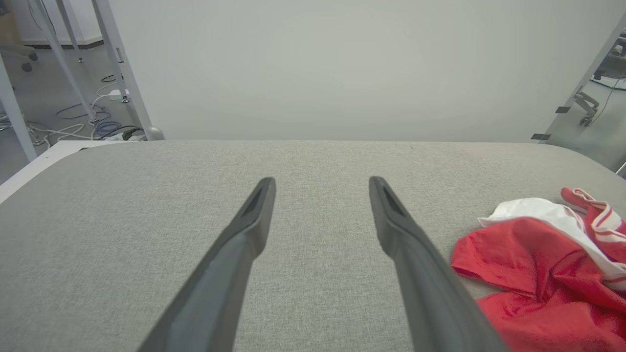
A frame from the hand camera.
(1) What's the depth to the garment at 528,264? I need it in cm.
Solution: 22.2cm.
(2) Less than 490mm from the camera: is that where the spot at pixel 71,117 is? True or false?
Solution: False.
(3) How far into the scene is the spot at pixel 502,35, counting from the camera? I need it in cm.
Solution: 54.4cm.
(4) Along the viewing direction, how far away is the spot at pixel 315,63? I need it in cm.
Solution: 58.1cm.
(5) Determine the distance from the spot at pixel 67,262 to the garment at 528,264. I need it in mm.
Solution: 457mm.
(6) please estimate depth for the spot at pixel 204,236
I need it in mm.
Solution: 259mm.
